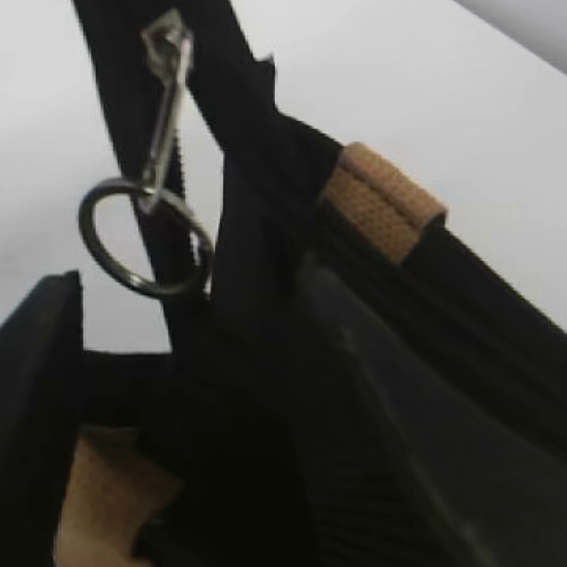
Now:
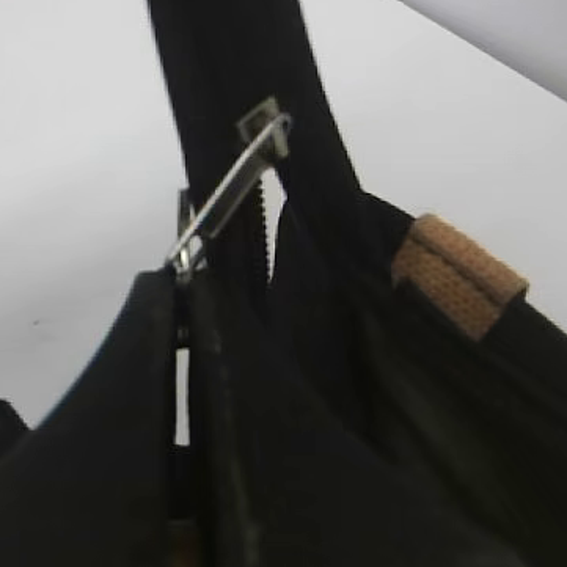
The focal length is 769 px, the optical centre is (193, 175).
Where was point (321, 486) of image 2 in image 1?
on the gripper
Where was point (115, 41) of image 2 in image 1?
out of view
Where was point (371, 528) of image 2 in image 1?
on the gripper
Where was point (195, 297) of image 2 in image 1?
on the gripper
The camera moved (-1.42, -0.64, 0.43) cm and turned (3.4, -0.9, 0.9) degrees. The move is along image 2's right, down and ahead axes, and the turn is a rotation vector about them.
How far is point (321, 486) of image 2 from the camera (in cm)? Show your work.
In image 1: it moves with the camera, so can't triangulate
Depth by eye: about 6.7 cm
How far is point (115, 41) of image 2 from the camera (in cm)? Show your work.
In image 1: out of view, so can't triangulate
Depth by eye: about 56.0 cm
